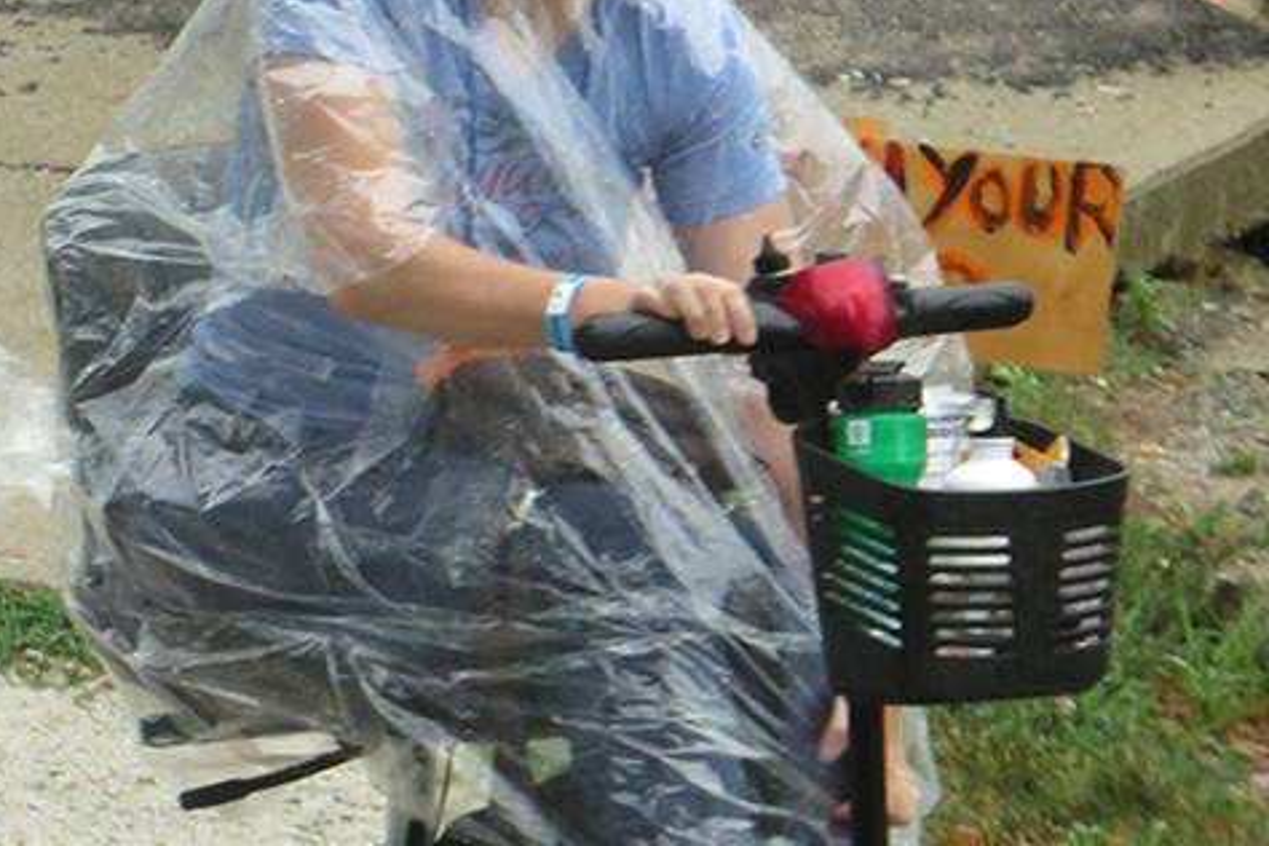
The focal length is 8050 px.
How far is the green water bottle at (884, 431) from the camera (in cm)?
563.7
